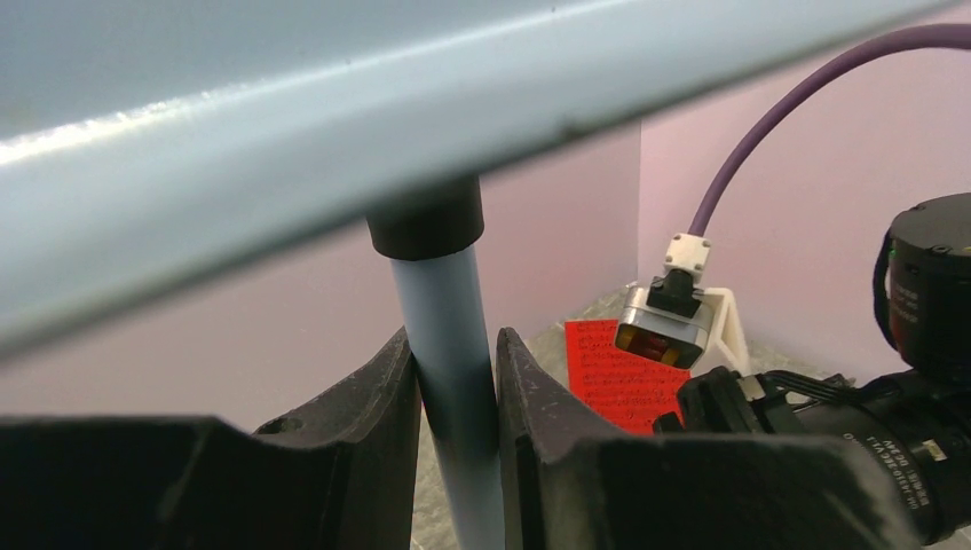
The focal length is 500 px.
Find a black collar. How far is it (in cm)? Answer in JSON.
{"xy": [426, 217], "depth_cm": 9.7}
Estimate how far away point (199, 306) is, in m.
0.482
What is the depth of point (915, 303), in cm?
17.7
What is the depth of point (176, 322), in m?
0.474
